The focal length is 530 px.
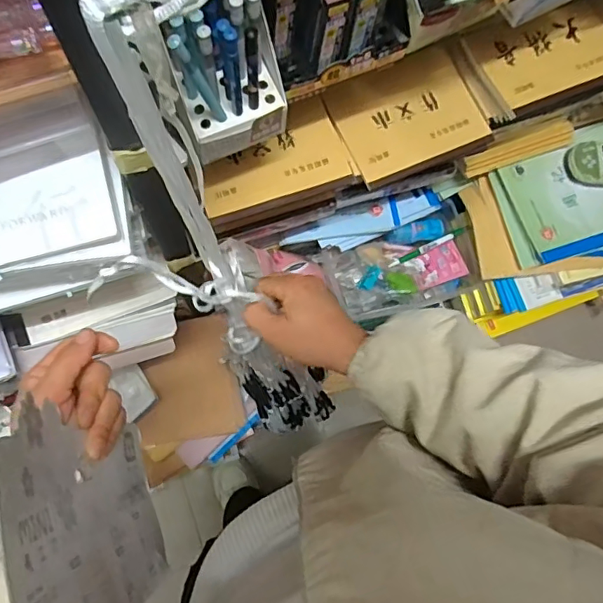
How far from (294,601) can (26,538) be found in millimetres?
131

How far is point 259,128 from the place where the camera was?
50.2cm

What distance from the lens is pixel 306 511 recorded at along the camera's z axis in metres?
0.36

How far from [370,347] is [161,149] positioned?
0.22m

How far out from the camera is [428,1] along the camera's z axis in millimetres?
523

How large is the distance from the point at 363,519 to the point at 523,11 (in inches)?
21.36

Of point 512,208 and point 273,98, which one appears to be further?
point 512,208

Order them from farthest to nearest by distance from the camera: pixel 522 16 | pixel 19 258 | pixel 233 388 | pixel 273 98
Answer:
pixel 233 388
pixel 522 16
pixel 273 98
pixel 19 258

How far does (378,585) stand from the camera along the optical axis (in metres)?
0.23

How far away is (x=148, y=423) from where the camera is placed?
2.557 feet

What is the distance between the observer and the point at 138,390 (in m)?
0.74

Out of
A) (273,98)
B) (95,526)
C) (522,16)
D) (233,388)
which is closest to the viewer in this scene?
(95,526)

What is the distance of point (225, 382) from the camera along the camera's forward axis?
0.80 m

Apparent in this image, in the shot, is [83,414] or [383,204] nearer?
[83,414]

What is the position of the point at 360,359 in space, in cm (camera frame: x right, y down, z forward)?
(4.4, 4.7, 42.6)

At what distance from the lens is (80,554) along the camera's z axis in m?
0.29

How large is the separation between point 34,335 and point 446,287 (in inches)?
25.06

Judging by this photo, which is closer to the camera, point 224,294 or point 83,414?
point 83,414

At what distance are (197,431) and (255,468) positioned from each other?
19.37 inches

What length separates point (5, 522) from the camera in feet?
0.70

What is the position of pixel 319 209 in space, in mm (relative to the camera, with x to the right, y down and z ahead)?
(19, -120, 705)

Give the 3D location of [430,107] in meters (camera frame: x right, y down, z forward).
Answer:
(0.158, -0.244, 0.693)

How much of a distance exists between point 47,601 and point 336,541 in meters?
0.14
